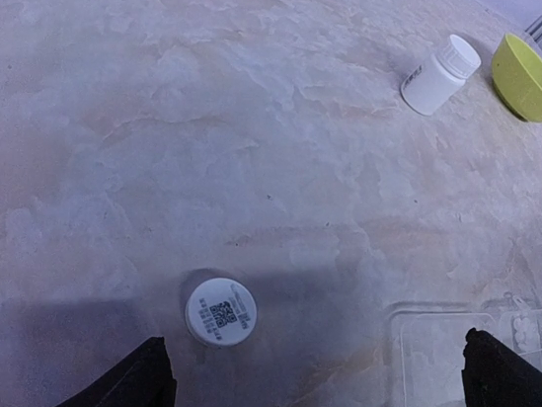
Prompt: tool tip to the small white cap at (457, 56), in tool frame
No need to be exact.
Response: 9 centimeters right, then 7 centimeters up, then 16 centimeters forward

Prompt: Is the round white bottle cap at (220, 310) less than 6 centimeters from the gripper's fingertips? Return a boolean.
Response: True

